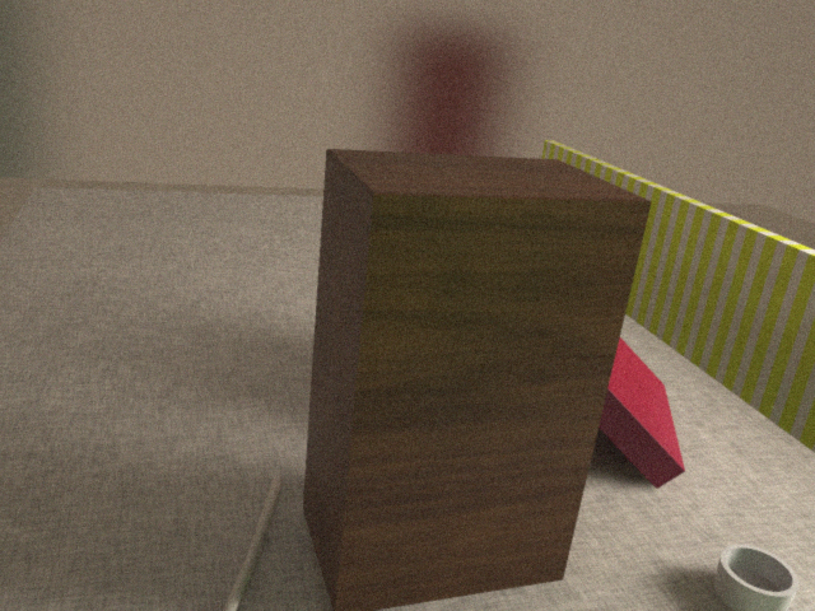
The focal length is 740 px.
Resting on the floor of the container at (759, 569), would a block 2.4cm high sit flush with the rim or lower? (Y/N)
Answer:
N
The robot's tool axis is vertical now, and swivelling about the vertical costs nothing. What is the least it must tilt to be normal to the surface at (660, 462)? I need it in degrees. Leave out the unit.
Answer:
90
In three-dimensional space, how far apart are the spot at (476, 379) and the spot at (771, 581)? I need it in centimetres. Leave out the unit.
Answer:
25.9
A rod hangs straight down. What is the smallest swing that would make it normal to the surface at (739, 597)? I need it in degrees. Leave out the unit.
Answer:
85
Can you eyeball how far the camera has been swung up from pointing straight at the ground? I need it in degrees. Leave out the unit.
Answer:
68
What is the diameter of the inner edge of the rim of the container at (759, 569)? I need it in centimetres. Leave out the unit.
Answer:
3.9
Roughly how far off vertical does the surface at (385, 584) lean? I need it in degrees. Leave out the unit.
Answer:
0
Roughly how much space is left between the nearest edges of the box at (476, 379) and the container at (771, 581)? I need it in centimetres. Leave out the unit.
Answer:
9.7
